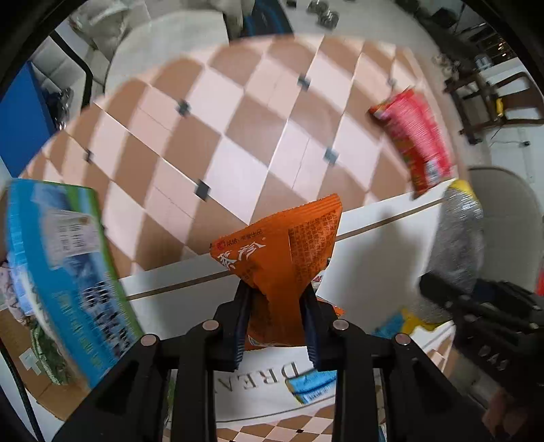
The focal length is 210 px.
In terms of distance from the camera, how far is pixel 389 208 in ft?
0.60

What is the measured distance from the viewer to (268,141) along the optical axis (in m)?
0.17

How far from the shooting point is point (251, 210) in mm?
170

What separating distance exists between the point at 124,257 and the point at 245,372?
6.72 inches

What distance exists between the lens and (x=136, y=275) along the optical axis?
16.5cm

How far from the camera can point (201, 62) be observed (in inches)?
5.80

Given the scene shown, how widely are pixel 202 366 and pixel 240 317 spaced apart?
0.03m

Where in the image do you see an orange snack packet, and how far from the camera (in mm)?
(282, 248), 93 mm

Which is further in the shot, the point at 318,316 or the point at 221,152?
the point at 221,152

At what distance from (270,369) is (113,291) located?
0.19 metres

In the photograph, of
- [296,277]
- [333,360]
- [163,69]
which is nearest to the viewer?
[333,360]

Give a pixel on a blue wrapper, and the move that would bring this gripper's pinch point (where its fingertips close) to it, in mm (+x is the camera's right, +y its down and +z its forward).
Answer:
(313, 384), offset (48, 151, 66)

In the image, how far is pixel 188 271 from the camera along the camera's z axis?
0.557 ft

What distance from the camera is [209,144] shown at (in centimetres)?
16.0

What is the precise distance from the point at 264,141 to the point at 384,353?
168mm

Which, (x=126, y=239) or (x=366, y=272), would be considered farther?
(x=366, y=272)

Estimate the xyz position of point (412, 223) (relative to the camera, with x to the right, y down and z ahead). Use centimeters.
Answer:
(15.1, -0.7, 18.9)

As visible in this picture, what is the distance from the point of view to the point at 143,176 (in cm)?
15.6

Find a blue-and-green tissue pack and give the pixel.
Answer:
(65, 272)

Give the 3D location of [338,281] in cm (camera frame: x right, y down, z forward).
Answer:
(6.2, 4.8, 18.6)
